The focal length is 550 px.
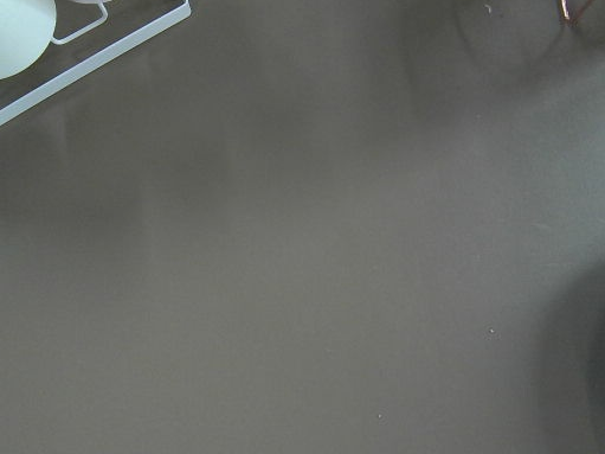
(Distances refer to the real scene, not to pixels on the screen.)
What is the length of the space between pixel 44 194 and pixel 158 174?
8.3 centimetres

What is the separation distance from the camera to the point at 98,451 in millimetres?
356

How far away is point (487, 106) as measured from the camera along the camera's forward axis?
410 millimetres

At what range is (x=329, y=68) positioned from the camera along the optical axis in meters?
0.413

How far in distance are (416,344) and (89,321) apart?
0.738ft

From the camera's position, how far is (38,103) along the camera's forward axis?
1.322 feet

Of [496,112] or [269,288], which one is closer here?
[269,288]

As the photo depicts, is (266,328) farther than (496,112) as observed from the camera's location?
No

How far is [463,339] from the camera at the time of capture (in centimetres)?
37.6

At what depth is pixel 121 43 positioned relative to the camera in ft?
1.314

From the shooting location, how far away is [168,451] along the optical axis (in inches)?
14.06

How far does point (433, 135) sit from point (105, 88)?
0.799ft

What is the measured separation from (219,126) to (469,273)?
8.13 inches

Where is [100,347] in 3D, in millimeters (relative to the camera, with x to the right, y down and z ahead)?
(-139, 83, 370)

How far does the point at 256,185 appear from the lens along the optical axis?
0.394 metres

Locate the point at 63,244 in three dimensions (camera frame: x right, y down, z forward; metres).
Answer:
(-0.169, 0.013, 0.383)

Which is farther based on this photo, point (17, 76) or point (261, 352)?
point (17, 76)

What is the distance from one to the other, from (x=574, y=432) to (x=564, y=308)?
8.1 cm

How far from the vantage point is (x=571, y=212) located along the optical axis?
1.297ft

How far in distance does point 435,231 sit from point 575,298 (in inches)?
4.16

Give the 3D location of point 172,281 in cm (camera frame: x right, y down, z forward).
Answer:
(-9.1, 3.8, 38.0)
